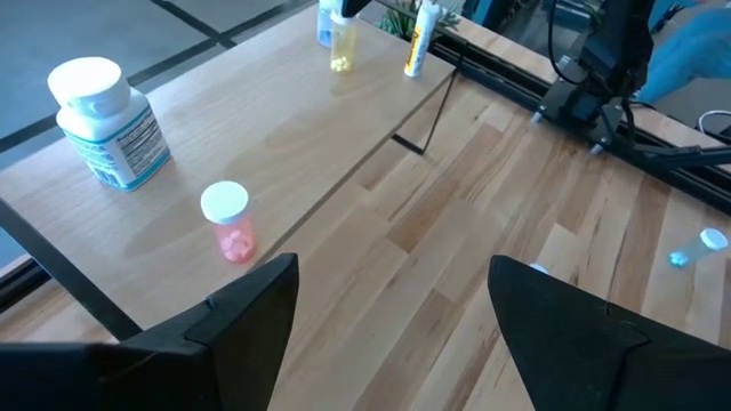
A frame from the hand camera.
**Question:** Quick check: width of the large white labelled bottle at pixel column 103, row 120? Reply in plain English.
**Answer:** 5.5cm or so.

**Question:** Can you estimate how far the pink vial at pixel column 229, row 223 is from the large white labelled bottle at pixel column 103, row 120? Reply in plain English.
**Answer:** I get 10.8cm.

**Question:** Which is nearer to us in this shot, the pink vial or the slim white bottle at pixel column 417, row 41? Reply in plain English.
**Answer:** The pink vial is closer to the camera.

